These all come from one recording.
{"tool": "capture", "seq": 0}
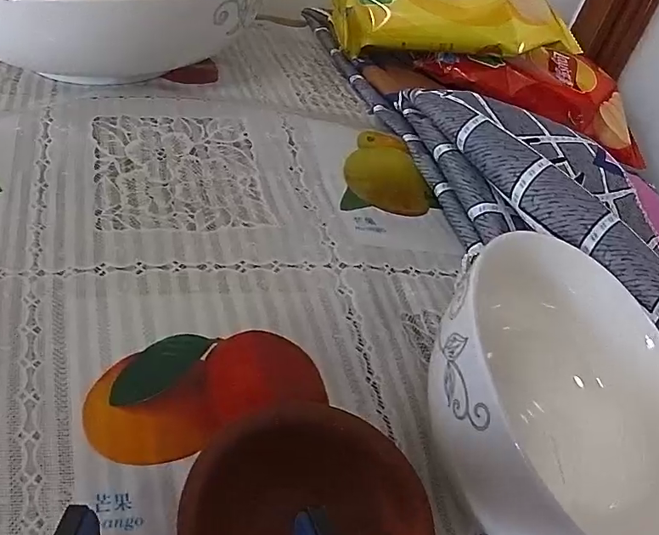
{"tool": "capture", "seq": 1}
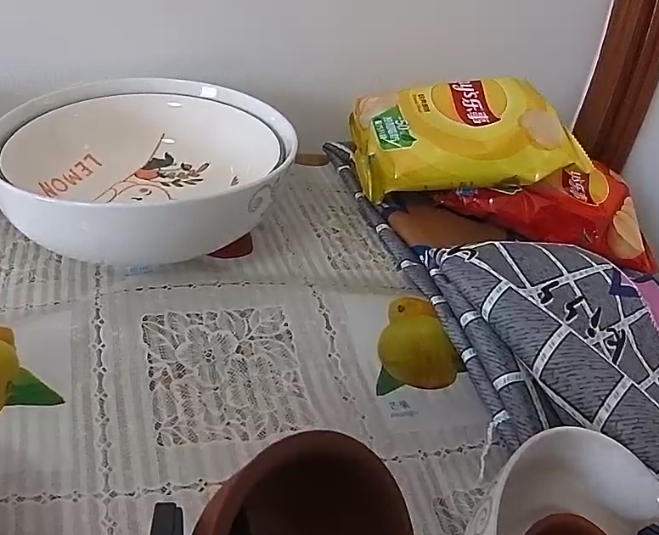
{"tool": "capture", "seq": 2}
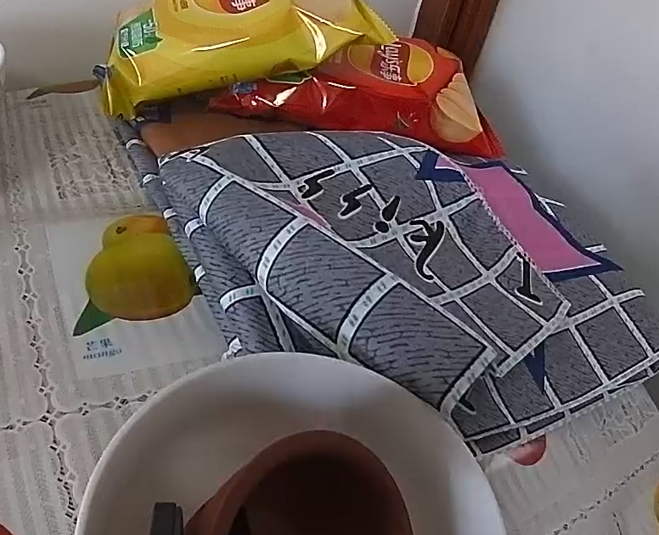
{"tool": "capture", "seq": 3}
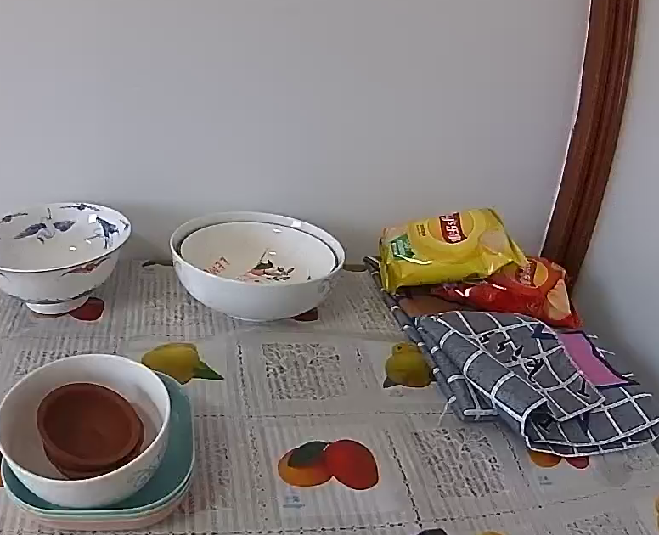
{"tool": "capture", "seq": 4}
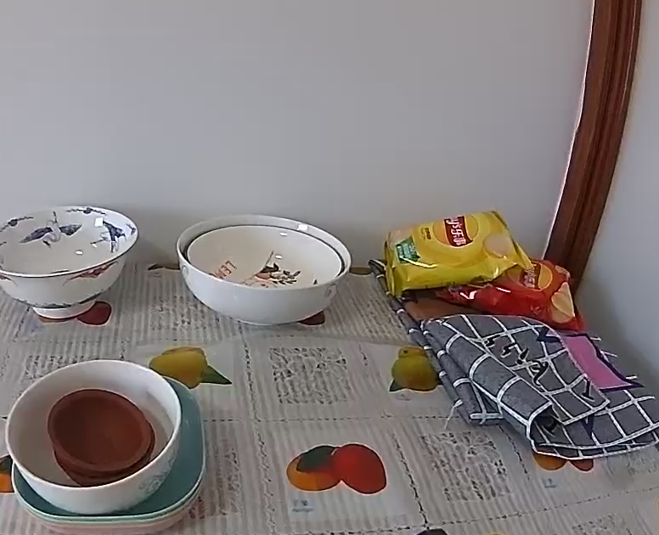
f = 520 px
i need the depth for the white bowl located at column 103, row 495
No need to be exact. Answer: 11 in.
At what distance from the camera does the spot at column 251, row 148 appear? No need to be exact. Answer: 26 in.
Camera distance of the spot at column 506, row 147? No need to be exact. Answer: 30 in.
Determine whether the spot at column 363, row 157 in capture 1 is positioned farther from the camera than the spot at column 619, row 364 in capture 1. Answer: Yes.
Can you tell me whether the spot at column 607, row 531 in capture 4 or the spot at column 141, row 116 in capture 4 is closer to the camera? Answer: The spot at column 607, row 531 in capture 4.
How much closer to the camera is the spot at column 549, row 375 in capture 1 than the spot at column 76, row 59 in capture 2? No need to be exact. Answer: 5 in.
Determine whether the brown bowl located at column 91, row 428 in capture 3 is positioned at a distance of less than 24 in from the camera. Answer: Yes.
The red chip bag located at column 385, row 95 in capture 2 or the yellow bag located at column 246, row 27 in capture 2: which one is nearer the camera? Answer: The yellow bag.
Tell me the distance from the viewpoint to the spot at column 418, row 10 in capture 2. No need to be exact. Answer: 21 in.
